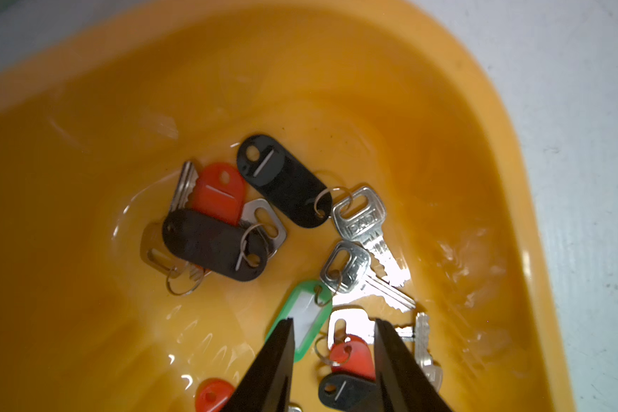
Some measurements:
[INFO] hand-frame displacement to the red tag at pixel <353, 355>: right 0.01 m; down 0.04 m; forward 0.01 m
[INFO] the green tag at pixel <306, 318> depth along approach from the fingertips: 0.02 m
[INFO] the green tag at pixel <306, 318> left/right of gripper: left
